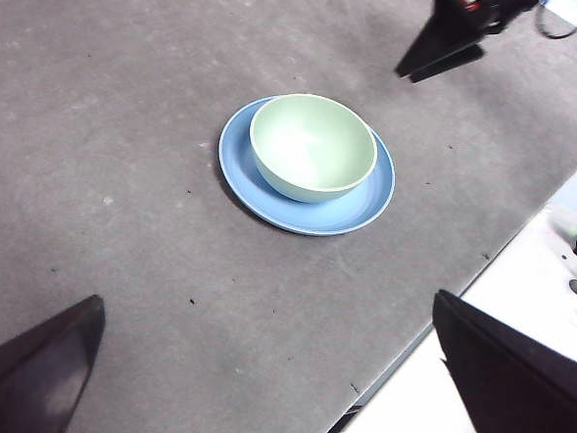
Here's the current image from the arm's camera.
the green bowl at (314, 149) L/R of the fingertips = right
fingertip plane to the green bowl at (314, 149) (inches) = 15.9
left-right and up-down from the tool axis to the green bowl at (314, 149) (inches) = right: 2.0, then down: 2.3
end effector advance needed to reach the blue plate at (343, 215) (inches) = 13.2
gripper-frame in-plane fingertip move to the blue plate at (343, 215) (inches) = right: 3.0, then down: 4.4
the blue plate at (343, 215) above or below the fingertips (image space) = above
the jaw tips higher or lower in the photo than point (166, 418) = higher
